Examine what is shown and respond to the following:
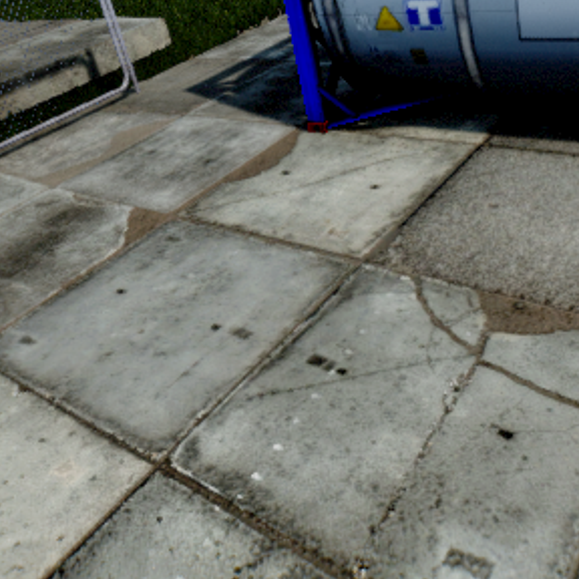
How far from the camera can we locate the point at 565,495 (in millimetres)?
2833

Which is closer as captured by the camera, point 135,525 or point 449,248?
point 135,525

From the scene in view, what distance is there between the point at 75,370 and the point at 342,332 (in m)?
1.75

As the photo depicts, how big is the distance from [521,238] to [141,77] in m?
7.62

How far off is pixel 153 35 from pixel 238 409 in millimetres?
9437

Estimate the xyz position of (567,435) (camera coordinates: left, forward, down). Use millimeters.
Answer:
(-1322, 3072, 675)

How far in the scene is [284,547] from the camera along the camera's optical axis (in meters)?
2.94

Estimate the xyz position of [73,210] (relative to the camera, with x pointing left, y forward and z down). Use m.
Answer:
(2.11, 6.36, -0.81)

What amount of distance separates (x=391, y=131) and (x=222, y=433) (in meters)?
3.93

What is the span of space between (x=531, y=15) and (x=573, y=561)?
3.89 m

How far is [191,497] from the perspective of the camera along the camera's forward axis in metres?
3.26

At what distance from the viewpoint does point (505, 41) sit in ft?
16.4

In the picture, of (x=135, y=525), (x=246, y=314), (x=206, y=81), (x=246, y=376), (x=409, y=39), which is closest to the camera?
(x=135, y=525)

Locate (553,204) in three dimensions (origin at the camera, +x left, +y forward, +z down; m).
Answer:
(-1.98, 4.68, -0.65)

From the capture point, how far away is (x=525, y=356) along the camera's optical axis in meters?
3.53

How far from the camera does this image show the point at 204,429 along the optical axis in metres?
3.61

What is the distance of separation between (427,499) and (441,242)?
212 cm

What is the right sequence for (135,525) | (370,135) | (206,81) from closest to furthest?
(135,525) → (370,135) → (206,81)

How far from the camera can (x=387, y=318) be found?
4032mm

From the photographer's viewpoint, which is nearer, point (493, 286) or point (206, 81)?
point (493, 286)

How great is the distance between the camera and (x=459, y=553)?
2.74 meters

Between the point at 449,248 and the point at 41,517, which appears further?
the point at 449,248

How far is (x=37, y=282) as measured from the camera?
17.5 ft
